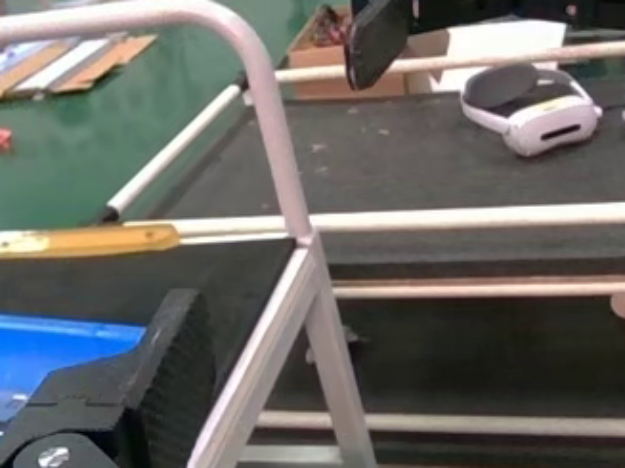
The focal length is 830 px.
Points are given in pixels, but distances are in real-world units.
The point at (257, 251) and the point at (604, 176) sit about 65.8 centimeters from each other.
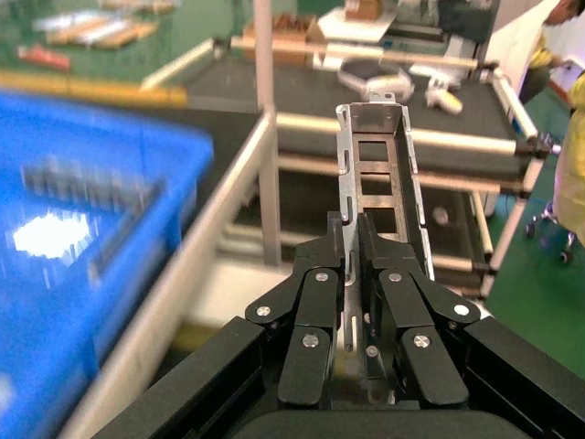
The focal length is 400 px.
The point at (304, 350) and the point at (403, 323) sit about 2.6 centimeters from each other.
